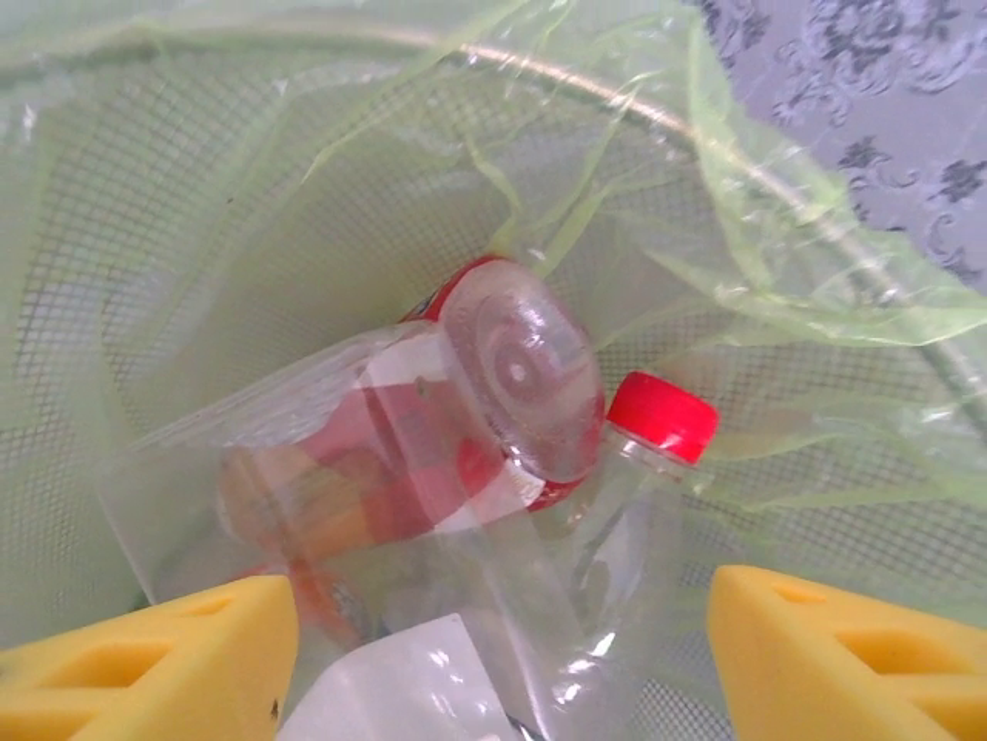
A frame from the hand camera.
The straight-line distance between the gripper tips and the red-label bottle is 3.4 inches.
